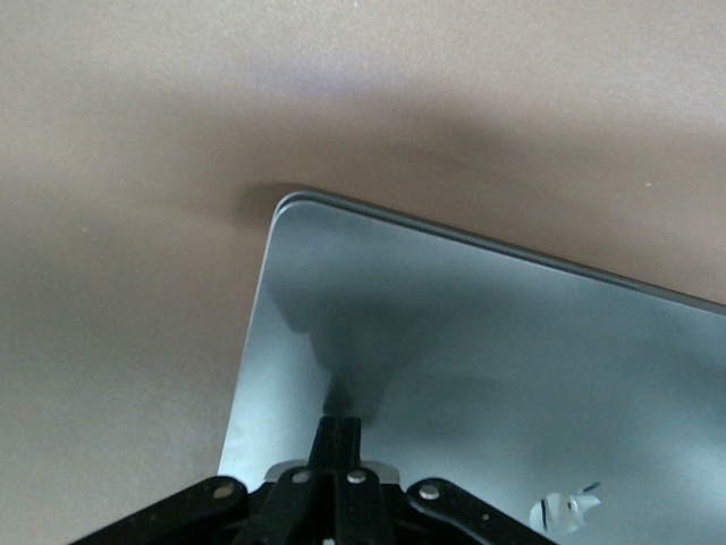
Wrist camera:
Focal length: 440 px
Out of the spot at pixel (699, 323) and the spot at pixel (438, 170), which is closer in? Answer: From the camera's viewpoint, the closer of the spot at pixel (699, 323) and the spot at pixel (438, 170) is the spot at pixel (438, 170).
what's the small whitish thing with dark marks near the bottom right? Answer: Unclear, maybe a crumpled bit of clear plastic or a wrapper
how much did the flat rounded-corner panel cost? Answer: Can't tell from the photo
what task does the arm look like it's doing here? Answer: The gripper is over a flat panel with a small whitish item on it, possibly about to pick something up, but the exact task isn't clear.
